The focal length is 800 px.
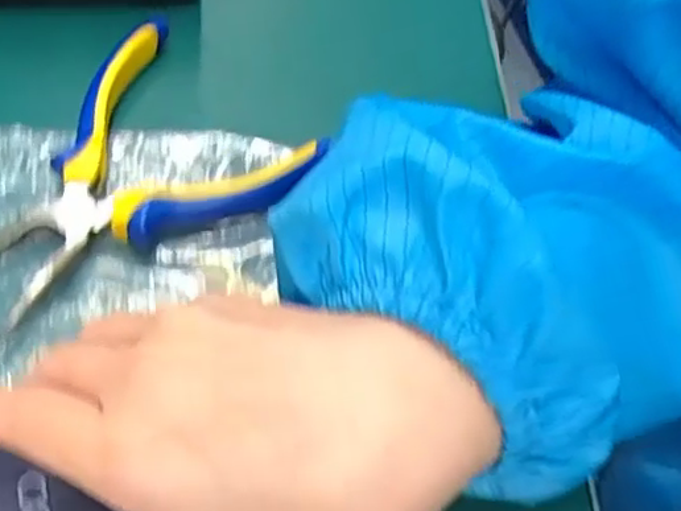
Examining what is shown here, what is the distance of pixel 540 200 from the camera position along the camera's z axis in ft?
0.87

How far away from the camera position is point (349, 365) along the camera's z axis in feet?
0.68

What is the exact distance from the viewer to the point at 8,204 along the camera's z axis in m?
0.30

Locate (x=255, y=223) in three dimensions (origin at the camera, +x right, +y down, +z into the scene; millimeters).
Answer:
(-34, -13, 311)

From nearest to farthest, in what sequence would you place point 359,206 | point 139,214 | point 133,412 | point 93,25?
point 133,412 < point 359,206 < point 139,214 < point 93,25

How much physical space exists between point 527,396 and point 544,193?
0.08 m

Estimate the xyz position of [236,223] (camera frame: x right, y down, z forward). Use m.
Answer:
(-0.041, -0.013, 0.310)

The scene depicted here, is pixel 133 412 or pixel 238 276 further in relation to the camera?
pixel 238 276

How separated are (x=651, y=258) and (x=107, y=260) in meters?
0.18

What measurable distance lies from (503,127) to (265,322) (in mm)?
104

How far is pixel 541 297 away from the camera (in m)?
0.20

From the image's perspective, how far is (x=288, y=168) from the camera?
12.14 inches

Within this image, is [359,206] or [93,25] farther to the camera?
[93,25]

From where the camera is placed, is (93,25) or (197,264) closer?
(197,264)

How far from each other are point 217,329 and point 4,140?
16.8 centimetres

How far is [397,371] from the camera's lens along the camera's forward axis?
0.21 metres

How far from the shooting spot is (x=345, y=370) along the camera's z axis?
205mm

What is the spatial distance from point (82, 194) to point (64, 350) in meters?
0.08

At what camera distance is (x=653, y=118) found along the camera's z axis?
0.29 m

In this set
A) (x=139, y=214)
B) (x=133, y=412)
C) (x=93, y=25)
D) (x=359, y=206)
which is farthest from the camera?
(x=93, y=25)

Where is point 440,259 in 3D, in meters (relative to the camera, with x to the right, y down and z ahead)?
(0.023, 0.000, 0.211)

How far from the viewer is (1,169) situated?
311 millimetres
